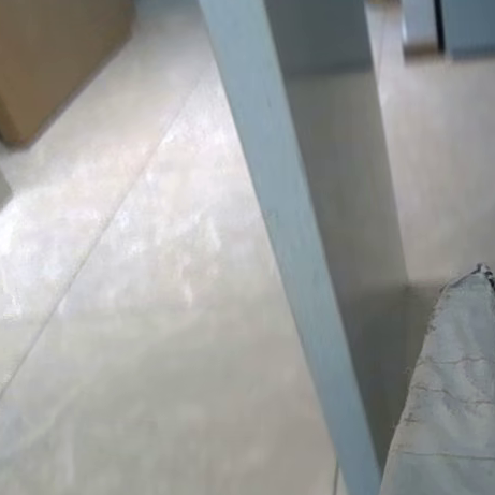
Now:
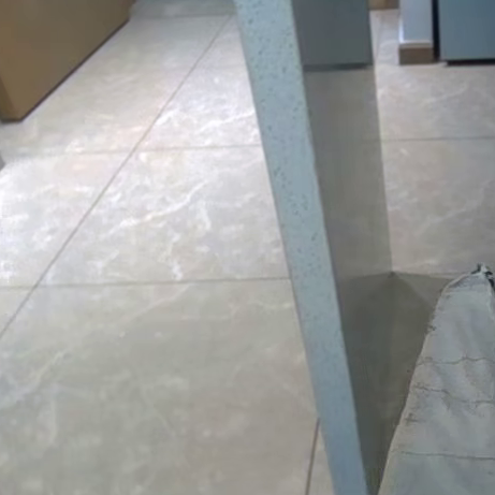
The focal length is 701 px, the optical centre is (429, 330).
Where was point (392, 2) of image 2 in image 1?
[394, 1]
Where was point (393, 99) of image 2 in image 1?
[399, 101]
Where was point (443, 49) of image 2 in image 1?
[449, 47]
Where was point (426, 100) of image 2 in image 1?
[434, 100]
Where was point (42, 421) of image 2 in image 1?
[58, 462]
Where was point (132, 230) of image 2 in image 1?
[142, 255]
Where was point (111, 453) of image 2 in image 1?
[129, 493]
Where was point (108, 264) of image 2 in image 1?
[120, 292]
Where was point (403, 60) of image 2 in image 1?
[408, 61]
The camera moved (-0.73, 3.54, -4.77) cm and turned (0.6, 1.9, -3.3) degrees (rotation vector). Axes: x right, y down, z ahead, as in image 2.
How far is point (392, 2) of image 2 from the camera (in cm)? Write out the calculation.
Match in image 1: (394, 1)
Lens distortion: small
Without the rotation = (394, 1) rotated by (-0.6, -1.9, 3.3) degrees = (390, 7)
Disparity in y = 7 - 2 = 5 px, too small to triangulate
Estimated depth ≈ 267.2 cm
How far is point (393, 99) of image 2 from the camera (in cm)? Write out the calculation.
Match in image 1: (399, 101)
Lens distortion: small
Without the rotation = (399, 101) rotated by (-0.6, -1.9, 3.3) degrees = (389, 107)
Disparity in y = 107 - 99 = 8 px, too small to triangulate
Estimated depth ≈ 204.7 cm
